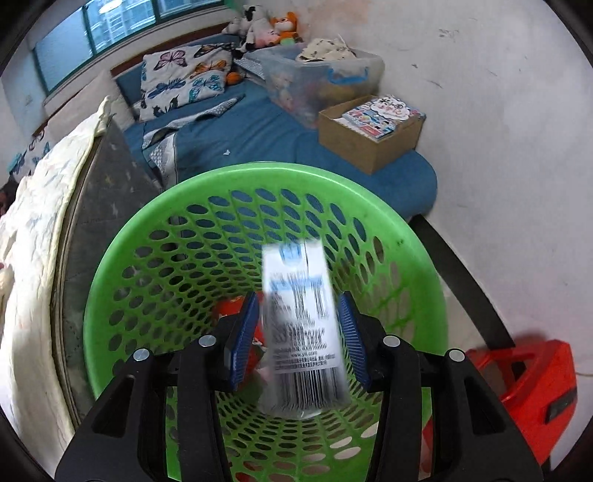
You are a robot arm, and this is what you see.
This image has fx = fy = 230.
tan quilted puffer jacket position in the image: tan quilted puffer jacket not visible
pixel of the cardboard box: (371, 134)
